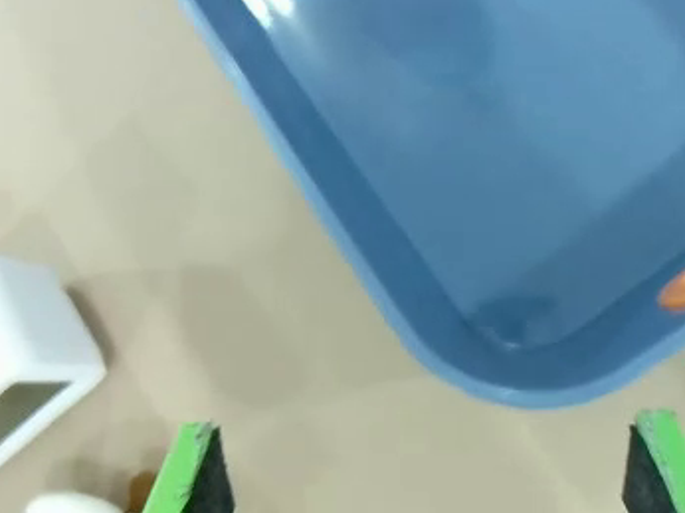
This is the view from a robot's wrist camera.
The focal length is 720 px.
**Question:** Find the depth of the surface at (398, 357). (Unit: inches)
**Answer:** 10.2 in

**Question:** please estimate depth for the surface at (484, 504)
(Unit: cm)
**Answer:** 24.7 cm

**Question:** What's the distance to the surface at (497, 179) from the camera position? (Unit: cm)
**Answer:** 25.1 cm

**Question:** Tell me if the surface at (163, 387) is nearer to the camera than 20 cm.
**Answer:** Nope

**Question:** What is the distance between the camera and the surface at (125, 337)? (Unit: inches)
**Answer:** 11.2 in

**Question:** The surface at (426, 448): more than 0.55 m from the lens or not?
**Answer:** Nope

